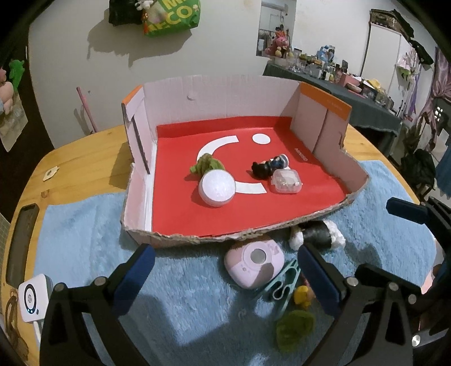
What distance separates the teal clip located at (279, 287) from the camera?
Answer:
13.1 cm
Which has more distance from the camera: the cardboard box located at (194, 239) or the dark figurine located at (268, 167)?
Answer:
the dark figurine
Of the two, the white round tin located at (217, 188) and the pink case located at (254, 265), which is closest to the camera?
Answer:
the pink case
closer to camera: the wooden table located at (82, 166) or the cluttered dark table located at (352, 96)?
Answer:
the wooden table
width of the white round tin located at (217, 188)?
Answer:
4.1 cm
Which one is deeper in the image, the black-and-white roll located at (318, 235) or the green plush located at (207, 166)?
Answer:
the green plush
